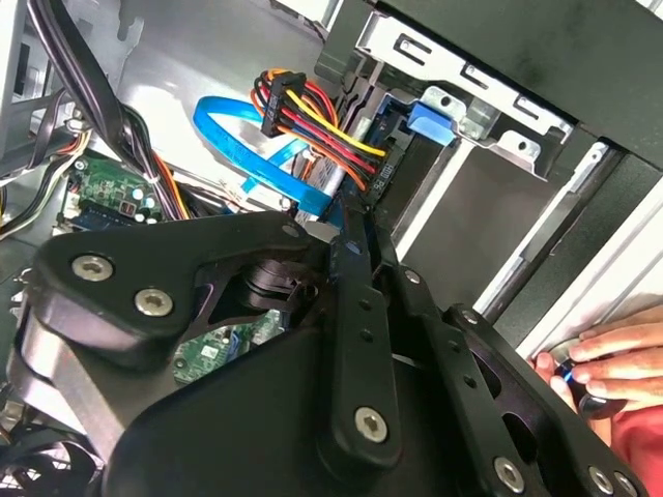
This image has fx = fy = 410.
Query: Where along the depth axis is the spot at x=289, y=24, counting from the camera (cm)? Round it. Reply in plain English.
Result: The depth of the spot at x=289, y=24 is 28 centimeters.
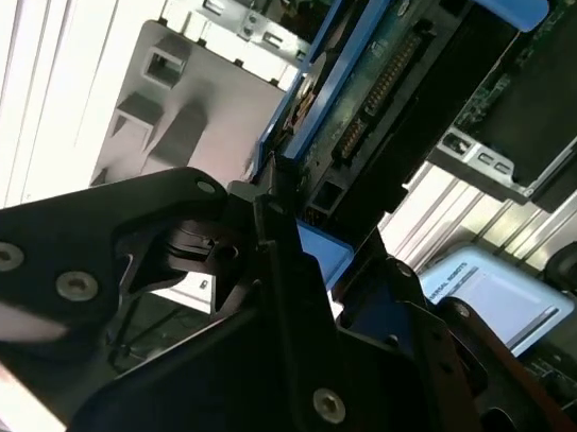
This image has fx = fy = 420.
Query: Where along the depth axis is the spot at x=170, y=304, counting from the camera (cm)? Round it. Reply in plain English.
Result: The depth of the spot at x=170, y=304 is 161 centimeters.
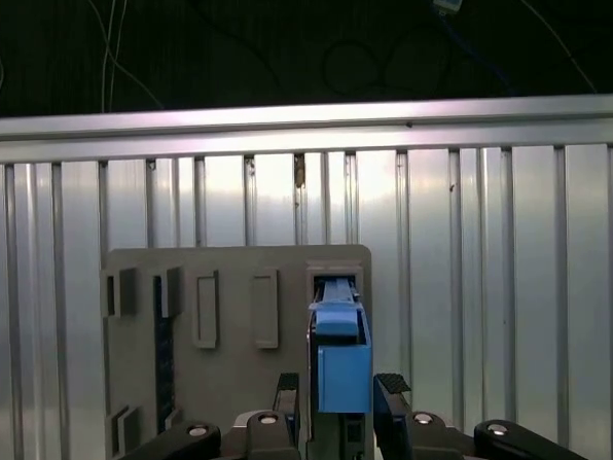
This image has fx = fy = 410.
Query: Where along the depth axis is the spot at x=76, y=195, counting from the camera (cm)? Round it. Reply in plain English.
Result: The depth of the spot at x=76, y=195 is 33 centimeters.
